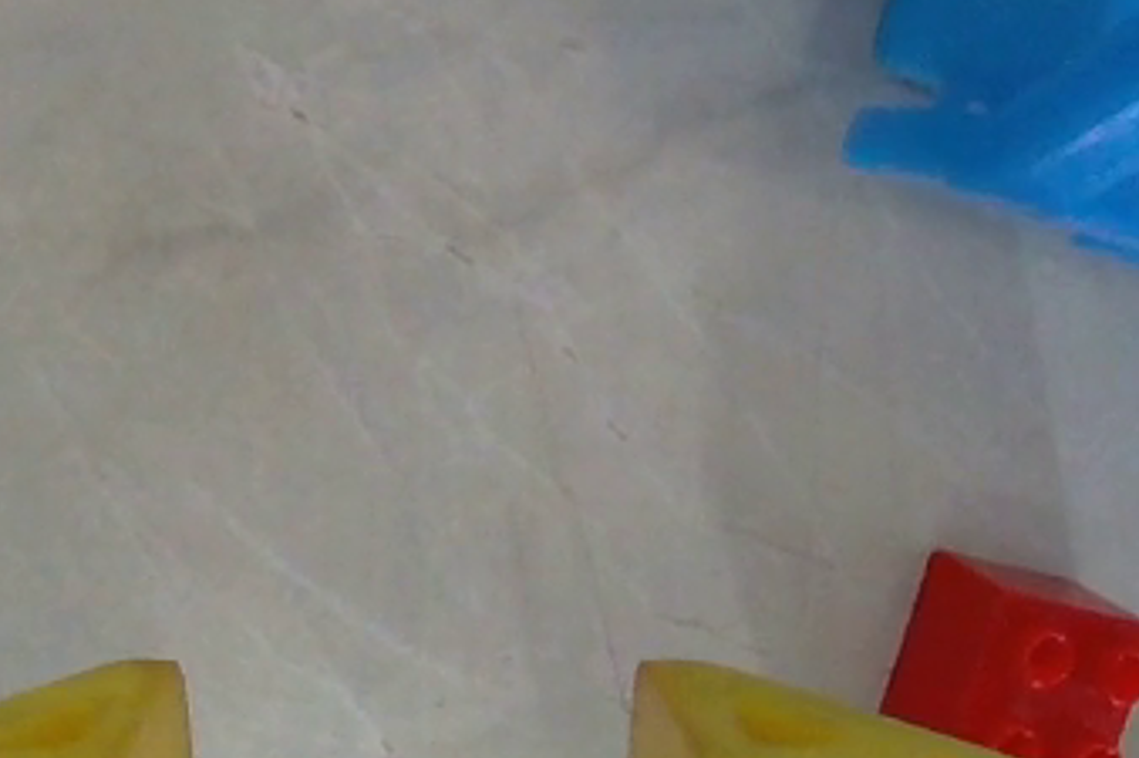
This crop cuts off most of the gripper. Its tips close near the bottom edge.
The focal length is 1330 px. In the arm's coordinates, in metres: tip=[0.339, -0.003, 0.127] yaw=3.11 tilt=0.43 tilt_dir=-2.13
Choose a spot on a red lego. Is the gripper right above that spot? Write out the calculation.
Red lego: at (1019, 665)
Going straight down, the gripper lands at: (239, 408)
Error right in the picture ≈ 0.118 m
Error up in the picture ≈ -0.042 m
Picture right, in the arm's axes = (cos(yaw), sin(yaw)) = (cos(3.11), sin(3.11)) = (-1.000, 0.032)
Picture up, in the arm's axes = (-sin(yaw), cos(yaw)) = (-0.032, -1.000)
Move = error right * picture right + error up * picture up = 0.118 * (-1.000, 0.032) + (-0.042) * (-0.032, -1.000) = (-0.117, 0.046) m
Goal = tip + move = (0.339, -0.003) + (-0.117, 0.046) = (0.222, 0.043) m
Length of the move = sqrt((-0.117)^2 + 0.046^2) = 0.126 m
Lined up (within 0.02 m)? 0.126 >= 0.02, so no
